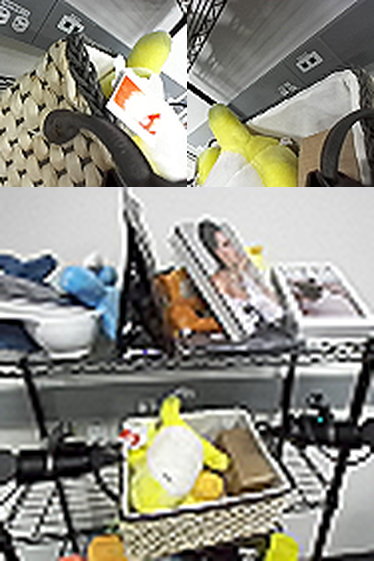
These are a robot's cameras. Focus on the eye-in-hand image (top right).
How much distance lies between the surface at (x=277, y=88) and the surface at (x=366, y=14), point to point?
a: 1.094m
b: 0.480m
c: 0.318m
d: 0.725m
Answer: c
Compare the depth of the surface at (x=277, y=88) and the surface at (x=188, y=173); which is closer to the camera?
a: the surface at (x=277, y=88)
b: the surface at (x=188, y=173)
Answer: a
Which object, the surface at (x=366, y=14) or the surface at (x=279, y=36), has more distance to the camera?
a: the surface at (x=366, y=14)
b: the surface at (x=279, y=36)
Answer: b
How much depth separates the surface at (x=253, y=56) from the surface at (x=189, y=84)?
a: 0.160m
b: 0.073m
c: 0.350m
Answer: a
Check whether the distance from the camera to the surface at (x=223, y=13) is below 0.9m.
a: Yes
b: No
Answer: a
